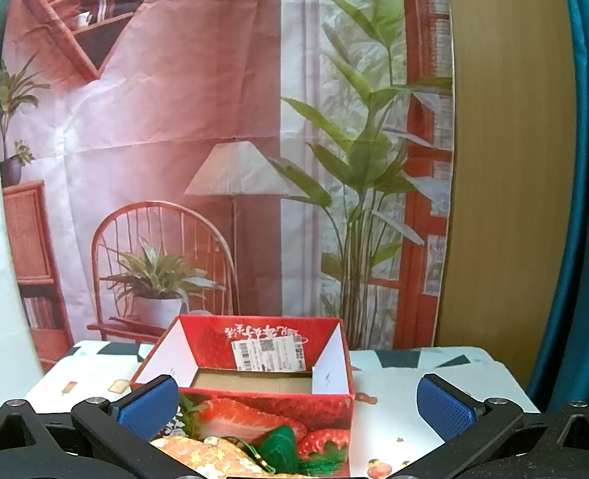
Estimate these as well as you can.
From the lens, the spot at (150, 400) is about 103 mm away.
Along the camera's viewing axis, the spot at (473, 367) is 690 mm out.
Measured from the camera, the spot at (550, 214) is 778 mm away.
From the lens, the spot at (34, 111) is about 819 mm away.
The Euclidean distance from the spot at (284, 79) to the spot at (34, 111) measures 709 mm.
